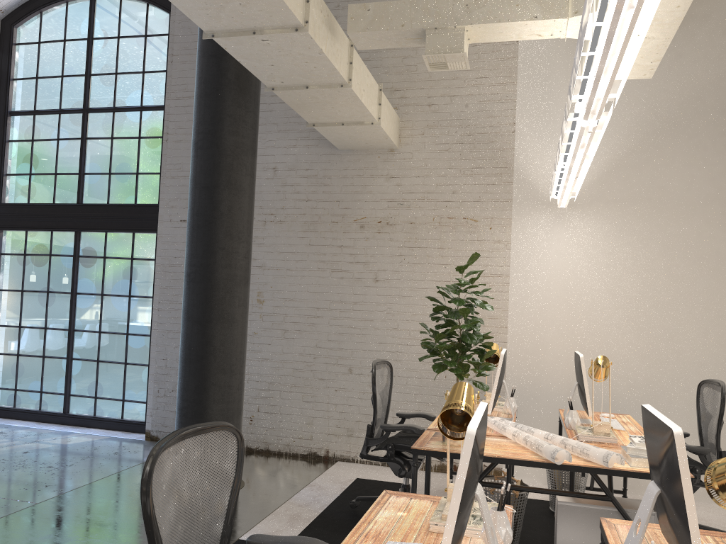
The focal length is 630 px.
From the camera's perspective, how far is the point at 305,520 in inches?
169

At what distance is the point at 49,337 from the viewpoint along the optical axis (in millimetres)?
7258

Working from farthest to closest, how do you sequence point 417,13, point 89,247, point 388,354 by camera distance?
point 89,247
point 388,354
point 417,13

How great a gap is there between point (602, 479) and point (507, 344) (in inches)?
54.4

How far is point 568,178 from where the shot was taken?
4138 millimetres

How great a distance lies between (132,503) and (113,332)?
9.68 ft

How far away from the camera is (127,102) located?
7.15m

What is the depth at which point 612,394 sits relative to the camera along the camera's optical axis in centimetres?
541

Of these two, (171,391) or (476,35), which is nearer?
(476,35)

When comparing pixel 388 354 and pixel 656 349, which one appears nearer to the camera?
pixel 656 349

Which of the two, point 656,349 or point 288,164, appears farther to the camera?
point 288,164

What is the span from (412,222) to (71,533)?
3.71 m

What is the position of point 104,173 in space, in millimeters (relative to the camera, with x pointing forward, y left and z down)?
(7168, 2946, -1238)

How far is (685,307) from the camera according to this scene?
530 centimetres

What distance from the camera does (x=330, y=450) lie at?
6.02m

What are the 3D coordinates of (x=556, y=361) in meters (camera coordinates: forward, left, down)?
(5.54, -1.70, 0.70)

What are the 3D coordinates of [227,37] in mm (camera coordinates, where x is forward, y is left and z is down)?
(3564, 766, -1387)

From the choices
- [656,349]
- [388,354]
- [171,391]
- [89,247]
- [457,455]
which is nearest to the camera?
[457,455]

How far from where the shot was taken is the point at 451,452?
10.9ft

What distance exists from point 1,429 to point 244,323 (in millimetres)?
3560

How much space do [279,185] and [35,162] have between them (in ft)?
10.7

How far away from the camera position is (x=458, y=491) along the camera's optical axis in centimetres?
151

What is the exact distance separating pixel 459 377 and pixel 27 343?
5907 mm
